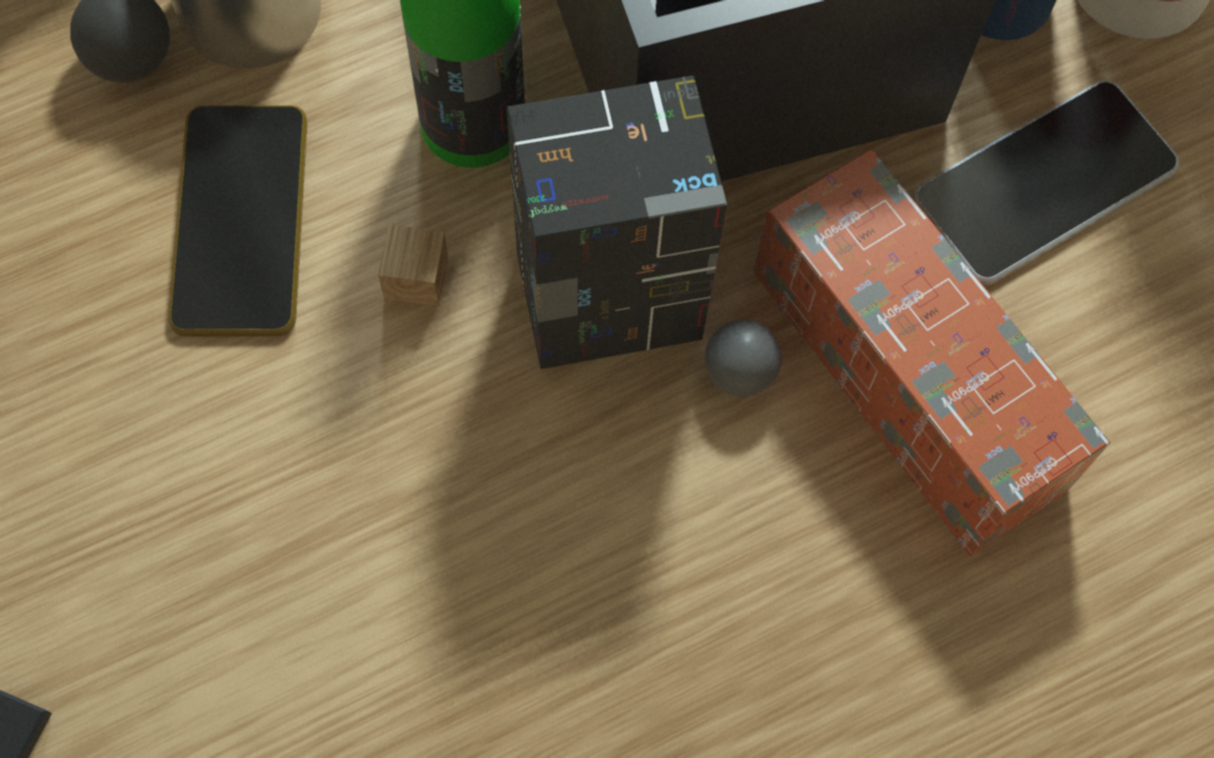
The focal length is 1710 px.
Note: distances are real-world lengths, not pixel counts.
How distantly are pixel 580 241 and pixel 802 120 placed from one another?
209mm

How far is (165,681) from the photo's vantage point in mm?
892

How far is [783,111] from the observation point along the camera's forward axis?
0.949 m

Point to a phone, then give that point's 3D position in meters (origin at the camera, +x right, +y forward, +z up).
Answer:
(239, 222), at (-0.211, 0.982, 0.090)

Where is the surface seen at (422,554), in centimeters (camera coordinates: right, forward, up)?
(-9.9, 92.0, -9.5)

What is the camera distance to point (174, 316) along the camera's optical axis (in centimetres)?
95.9

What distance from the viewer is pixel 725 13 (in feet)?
2.788

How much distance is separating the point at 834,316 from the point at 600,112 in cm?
17.6

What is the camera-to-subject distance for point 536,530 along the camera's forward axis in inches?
36.45

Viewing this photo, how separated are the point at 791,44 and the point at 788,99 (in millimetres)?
58

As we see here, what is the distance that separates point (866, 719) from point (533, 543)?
199 millimetres

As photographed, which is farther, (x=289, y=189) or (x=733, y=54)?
(x=289, y=189)

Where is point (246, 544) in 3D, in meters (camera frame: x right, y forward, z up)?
(-0.194, 0.920, -0.089)

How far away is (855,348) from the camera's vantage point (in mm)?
908

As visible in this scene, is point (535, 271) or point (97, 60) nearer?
point (535, 271)

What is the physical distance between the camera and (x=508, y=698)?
892mm

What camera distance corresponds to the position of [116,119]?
101.4 cm

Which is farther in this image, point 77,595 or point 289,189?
point 289,189
